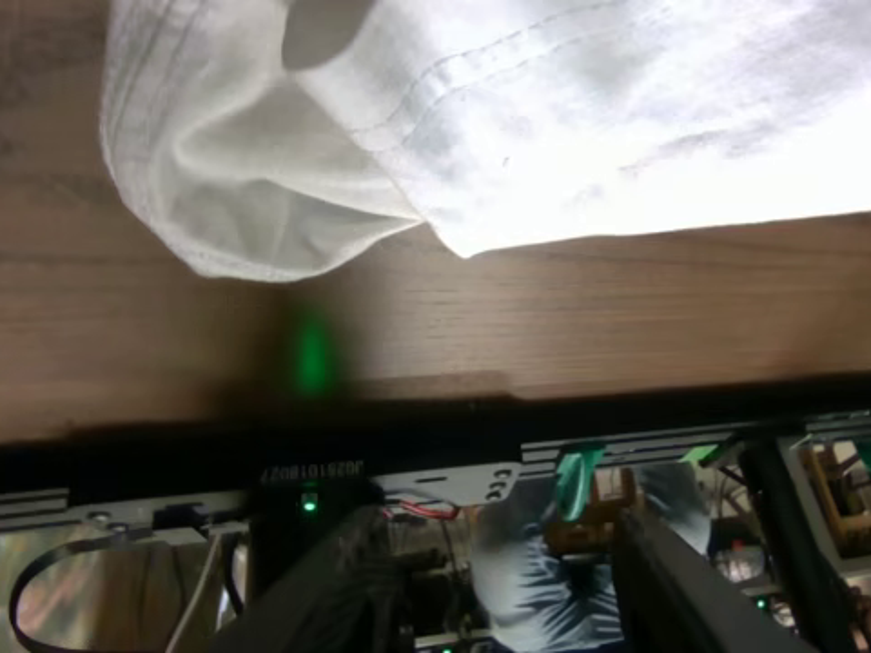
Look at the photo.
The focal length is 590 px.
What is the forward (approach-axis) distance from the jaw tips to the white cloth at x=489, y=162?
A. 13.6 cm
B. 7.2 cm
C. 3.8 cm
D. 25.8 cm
C. 3.8 cm
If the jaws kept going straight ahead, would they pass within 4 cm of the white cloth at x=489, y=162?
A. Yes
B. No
B. No
